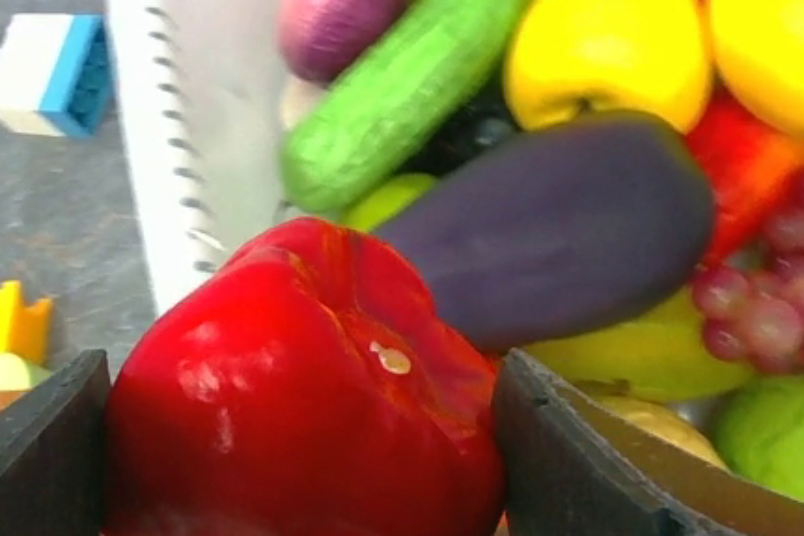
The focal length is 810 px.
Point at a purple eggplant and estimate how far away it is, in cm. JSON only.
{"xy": [554, 226], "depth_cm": 25.1}
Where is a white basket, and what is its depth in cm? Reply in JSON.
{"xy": [153, 49], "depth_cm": 28.3}
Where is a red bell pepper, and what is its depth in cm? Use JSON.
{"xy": [303, 451], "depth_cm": 11.9}
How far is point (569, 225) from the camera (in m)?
0.250
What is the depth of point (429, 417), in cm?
13.0
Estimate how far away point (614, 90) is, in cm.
29.6
